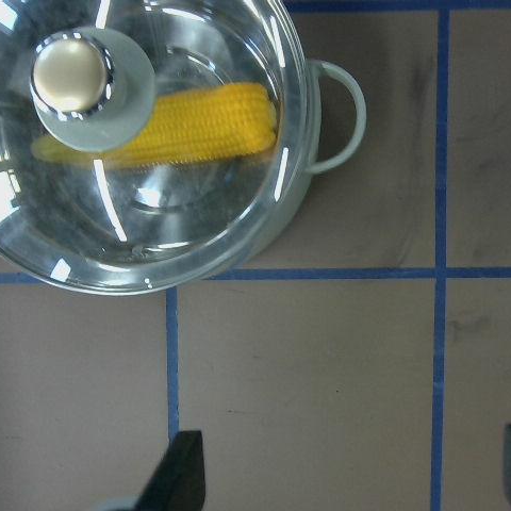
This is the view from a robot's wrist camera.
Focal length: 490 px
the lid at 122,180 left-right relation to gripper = left
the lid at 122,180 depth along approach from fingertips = 23.6 cm
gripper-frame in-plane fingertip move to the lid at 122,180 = left by 16.2 cm / up by 9.6 cm
